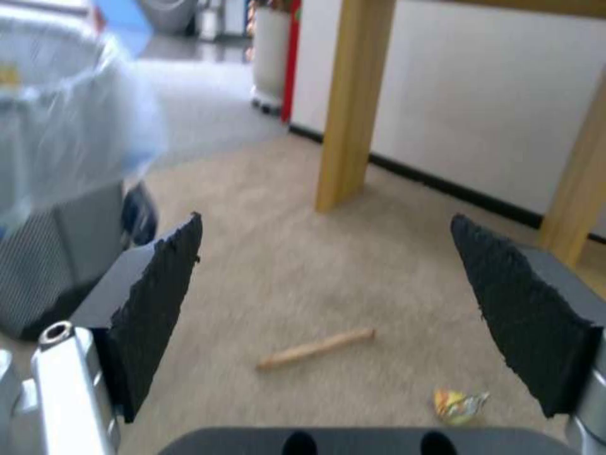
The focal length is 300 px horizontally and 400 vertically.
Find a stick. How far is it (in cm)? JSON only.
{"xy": [316, 347], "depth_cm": 54.4}
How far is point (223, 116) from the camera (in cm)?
157.2
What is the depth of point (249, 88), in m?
2.184
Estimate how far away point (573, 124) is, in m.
1.106
